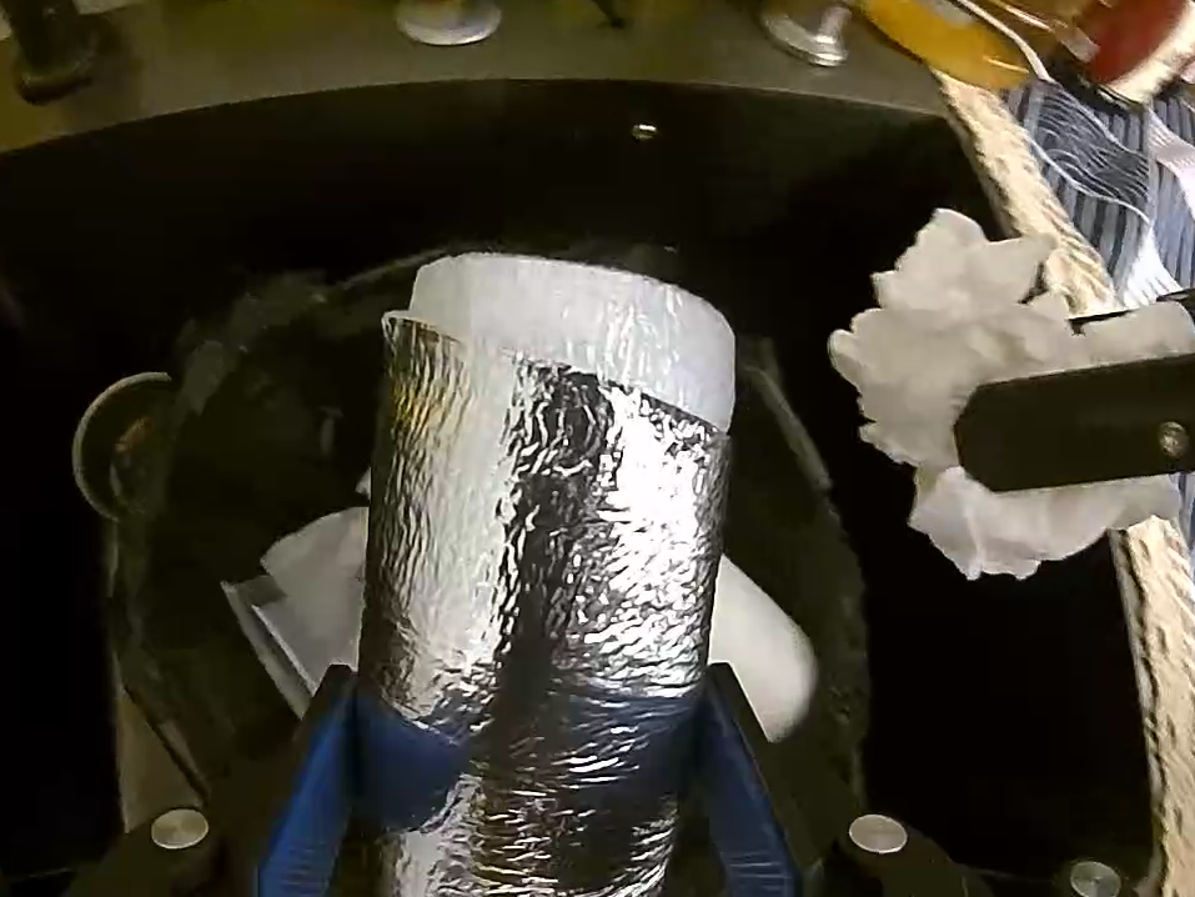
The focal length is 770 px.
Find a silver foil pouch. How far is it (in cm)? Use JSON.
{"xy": [546, 511], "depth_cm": 8.9}
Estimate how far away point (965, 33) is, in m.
0.239
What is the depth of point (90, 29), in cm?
21.1
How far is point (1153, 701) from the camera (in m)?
0.190
